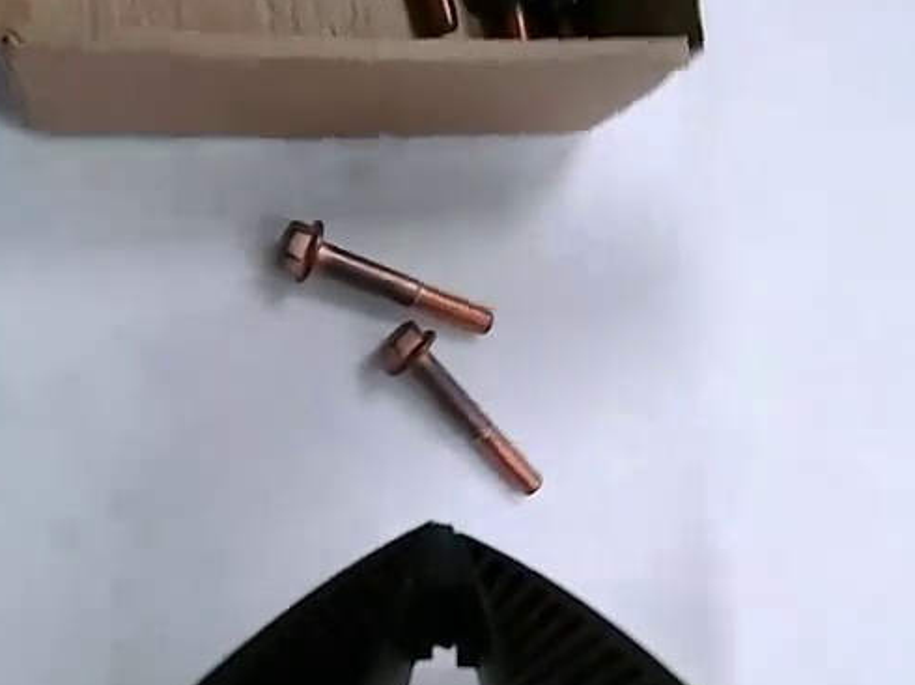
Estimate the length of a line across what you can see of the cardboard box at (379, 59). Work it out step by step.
True size ≈ 18.2 cm
Edge pixels: (4, 59), (686, 59)
Size in pixels = 686 - 4 = 682 px
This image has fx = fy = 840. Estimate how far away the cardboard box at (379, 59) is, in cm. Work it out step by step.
Depth = focal length * true size / size in pixels = 840 * 18.2 / 682 = 22.4 cm
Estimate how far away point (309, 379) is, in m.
0.277
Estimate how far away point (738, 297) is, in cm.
34.0
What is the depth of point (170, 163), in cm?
26.5
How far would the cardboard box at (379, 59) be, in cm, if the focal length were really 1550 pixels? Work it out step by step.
Depth = focal length * true size / size in pixels = 1550 * 18.2 / 682 = 41.4 cm
